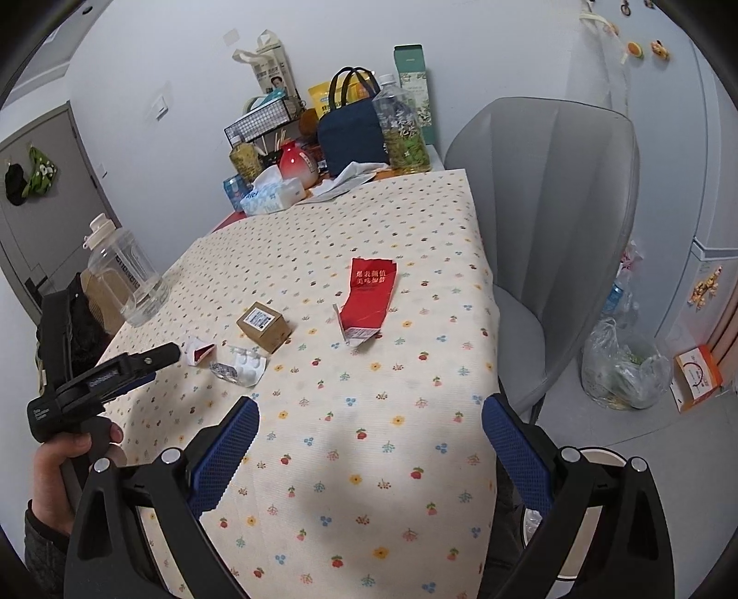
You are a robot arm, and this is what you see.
On a slide of this picture viewed from its printed side, which way from the grey chair at [544, 231] is the small wrapper at [199, 351], left or right?
Left.
Which way could the red packet at [369, 295] slide in the image and risk hitting the grey chair at [544, 231], left or right?
Right.
Is it true that the blister pack at [242, 367] is anywhere but the left half of the image?
No.
If the robot clears objects from left to right in the image, which does it pick first, the red packet at [369, 295] or the blister pack at [242, 367]?
The blister pack.
